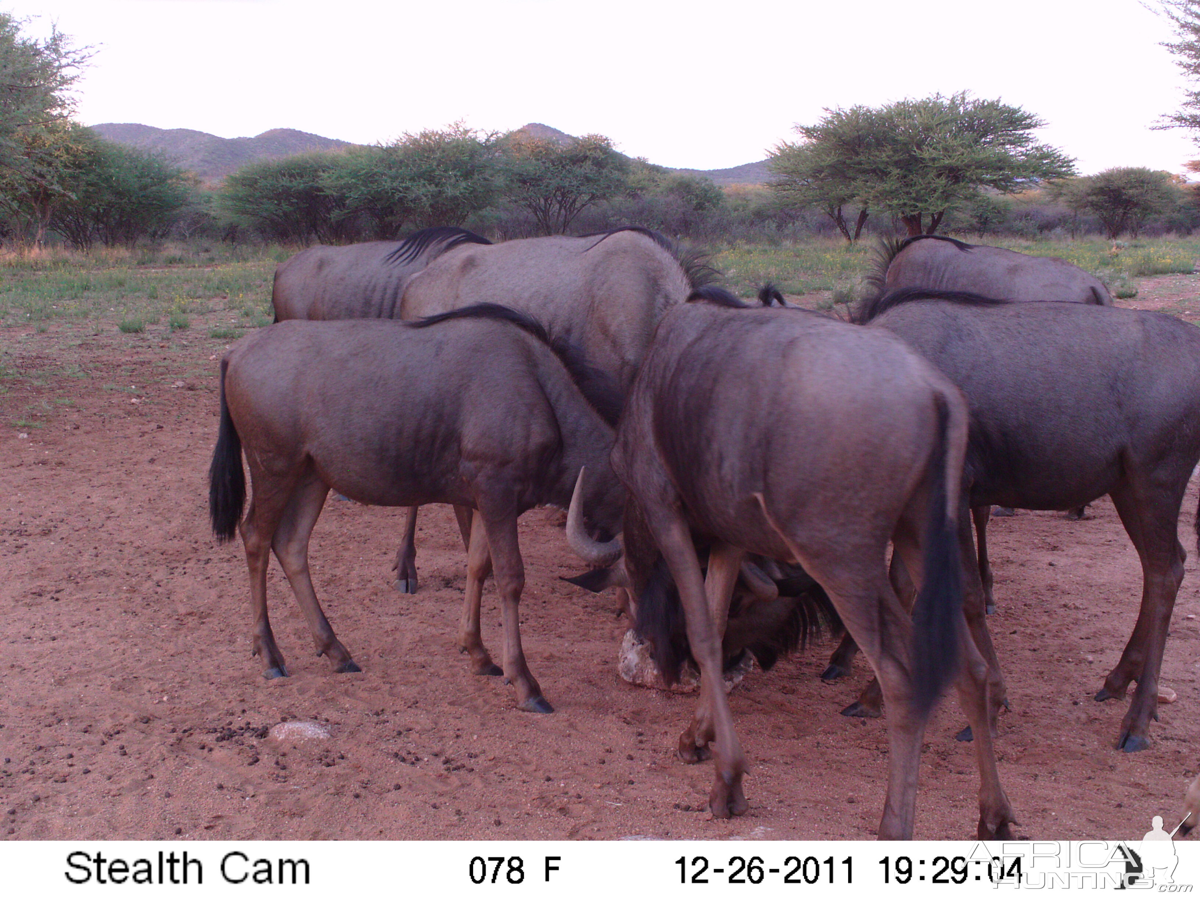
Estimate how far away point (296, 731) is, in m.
3.77
